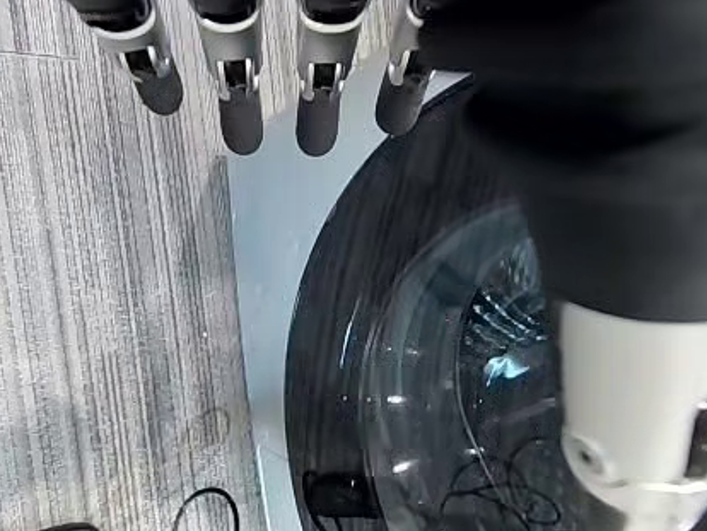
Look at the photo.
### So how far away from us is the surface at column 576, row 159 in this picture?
The surface at column 576, row 159 appears at a camera distance of 0.068 metres.

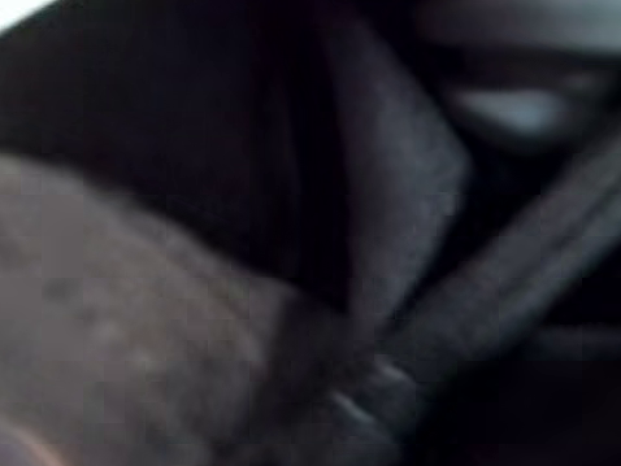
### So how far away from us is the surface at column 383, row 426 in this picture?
The surface at column 383, row 426 appears at a camera distance of 0.057 metres.

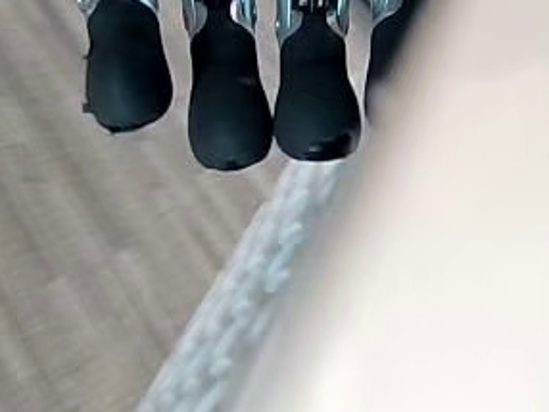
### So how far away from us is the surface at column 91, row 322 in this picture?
The surface at column 91, row 322 appears at a camera distance of 0.844 metres.

